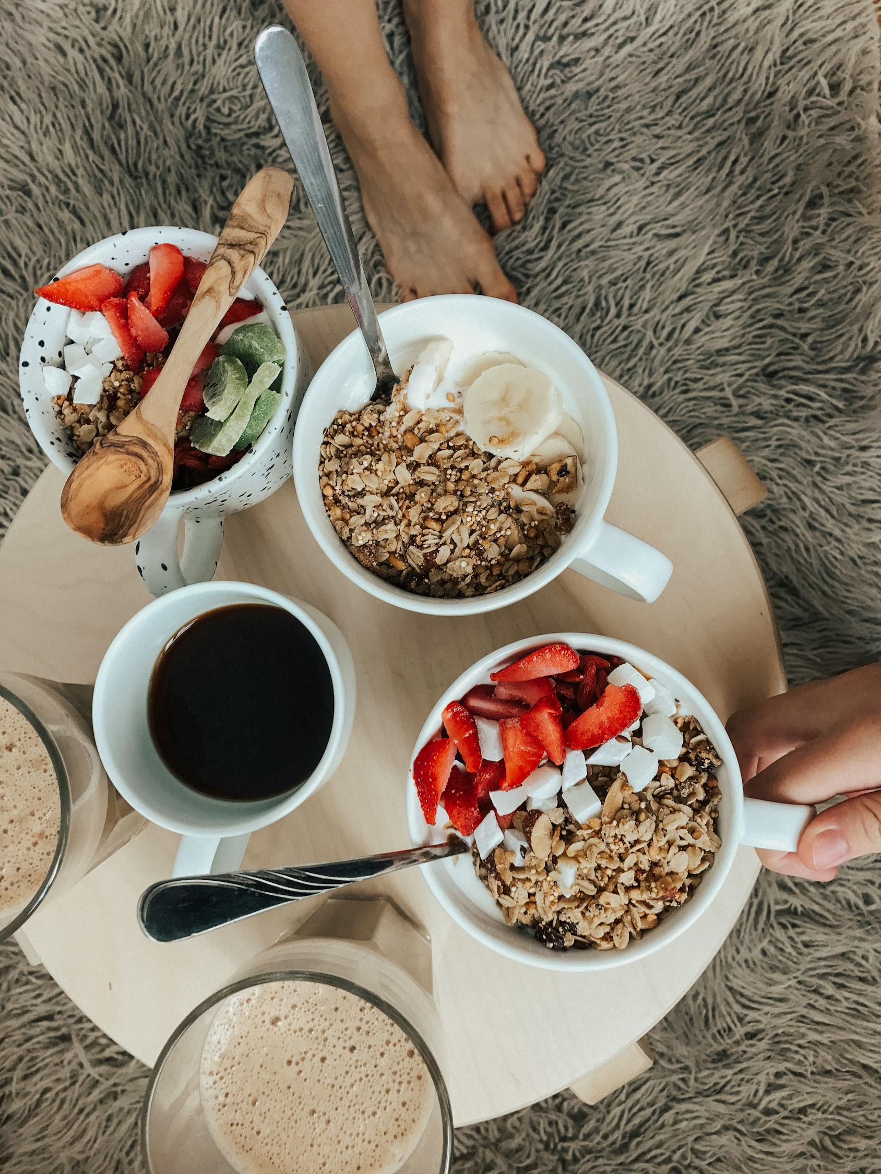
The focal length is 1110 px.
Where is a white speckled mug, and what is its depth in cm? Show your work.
Location: (223, 485)
Endpoints: (107, 238), (216, 566)
Size in the image = √((216 − 107)² + (566 − 238)²) = 346 px
Actual size ≈ 14.4 cm
Depth = focal length × actual size ÷ size in the image = 1110 × 14.4 ÷ 346 = 46.2 cm
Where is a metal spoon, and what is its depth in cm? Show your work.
Location: (321, 183)
Endpoints: (268, 28), (388, 398)
Size in the image = √((388 − 268)² + (398 − 28)²) = 389 px
Actual size ≈ 13.9 cm
Depth = focal length × actual size ÷ size in the image = 1110 × 13.9 ÷ 389 = 39.7 cm
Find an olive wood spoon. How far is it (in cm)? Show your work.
Location: (149, 431)
Endpoints: (93, 540), (280, 170)
Size in the image = √((280 − 93)² + (540 − 170)²) = 415 px
Actual size ≈ 15.6 cm
Depth = focal length × actual size ÷ size in the image = 1110 × 15.6 ÷ 415 = 41.7 cm
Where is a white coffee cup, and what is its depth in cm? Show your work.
Location: (675, 921)
Endpoints: (424, 867), (812, 808)
Size in the image = √((812 − 424)² + (867 − 808)²) = 392 px
Actual size ≈ 15.5 cm
Depth = focal length × actual size ÷ size in the image = 1110 × 15.5 ÷ 392 = 43.9 cm
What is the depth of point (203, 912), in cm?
40.8
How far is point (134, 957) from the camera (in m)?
0.517
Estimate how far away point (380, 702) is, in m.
0.508
